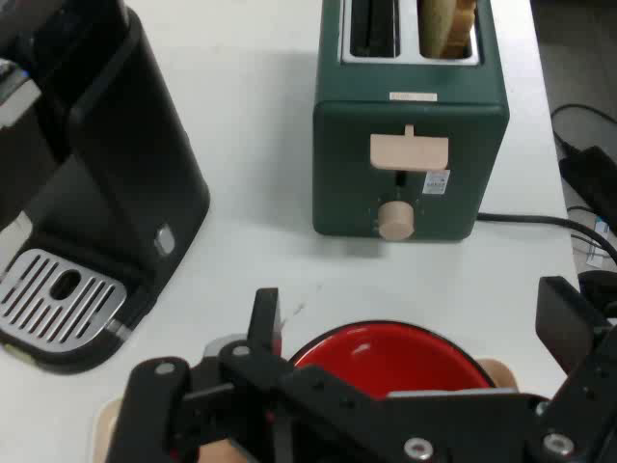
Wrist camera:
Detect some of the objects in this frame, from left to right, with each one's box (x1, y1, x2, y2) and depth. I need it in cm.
black coffee machine: [0, 0, 209, 372]; 34.9 cm
red bowl: [291, 321, 494, 398]; 39.6 cm
green toaster: [313, 0, 509, 241]; 37.1 cm
bread slice: [419, 0, 476, 59]; 40.7 cm
black power adapter: [559, 147, 617, 232]; 125.2 cm

